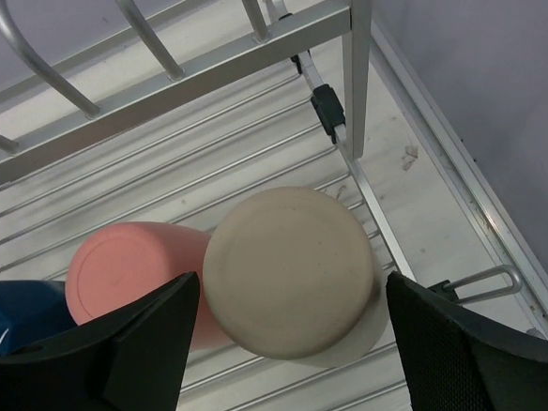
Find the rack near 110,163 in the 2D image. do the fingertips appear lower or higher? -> Lower.
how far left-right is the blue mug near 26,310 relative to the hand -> 12.3 centimeters to the left.
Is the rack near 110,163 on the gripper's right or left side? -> Left.
